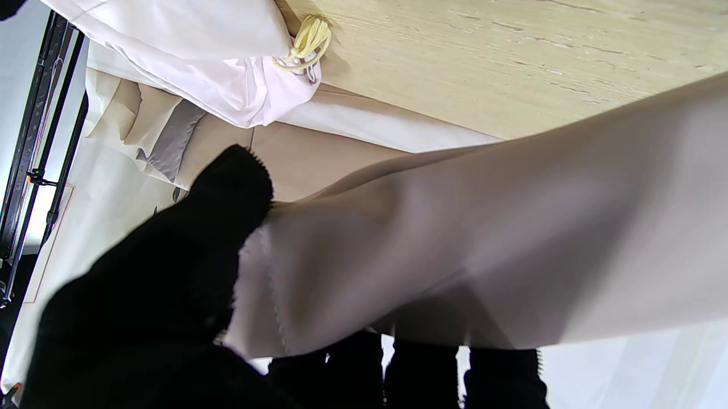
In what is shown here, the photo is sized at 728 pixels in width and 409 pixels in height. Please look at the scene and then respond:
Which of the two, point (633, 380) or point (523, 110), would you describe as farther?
point (633, 380)

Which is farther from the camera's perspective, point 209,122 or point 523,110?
point 209,122

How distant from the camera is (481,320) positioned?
97mm

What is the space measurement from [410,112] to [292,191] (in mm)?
255

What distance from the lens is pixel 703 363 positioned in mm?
375

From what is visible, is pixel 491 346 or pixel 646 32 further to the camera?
pixel 646 32

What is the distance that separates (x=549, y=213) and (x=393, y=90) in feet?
1.345

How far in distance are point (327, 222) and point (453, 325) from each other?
0.171 ft

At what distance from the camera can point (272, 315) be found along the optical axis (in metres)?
0.095

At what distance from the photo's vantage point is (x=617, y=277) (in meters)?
0.091

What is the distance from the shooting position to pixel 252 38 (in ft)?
0.965

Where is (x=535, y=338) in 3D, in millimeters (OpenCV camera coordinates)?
(58, 41, 98)

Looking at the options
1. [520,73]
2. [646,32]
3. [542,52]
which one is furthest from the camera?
[520,73]

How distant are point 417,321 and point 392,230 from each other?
0.033 m

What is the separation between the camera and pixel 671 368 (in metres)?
0.384

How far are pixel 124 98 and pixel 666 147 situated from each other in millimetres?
1097

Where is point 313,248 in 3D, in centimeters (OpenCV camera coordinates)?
(-1.2, 1.1, 9.2)

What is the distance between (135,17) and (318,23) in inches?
6.20

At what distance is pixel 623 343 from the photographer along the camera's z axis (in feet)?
1.319

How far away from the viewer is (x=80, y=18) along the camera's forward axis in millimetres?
216

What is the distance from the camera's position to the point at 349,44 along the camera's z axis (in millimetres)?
357

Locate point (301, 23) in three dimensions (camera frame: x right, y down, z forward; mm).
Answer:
(-55, -202, 335)

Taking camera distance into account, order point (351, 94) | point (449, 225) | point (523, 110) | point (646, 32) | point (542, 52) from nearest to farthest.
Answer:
point (449, 225), point (646, 32), point (542, 52), point (523, 110), point (351, 94)
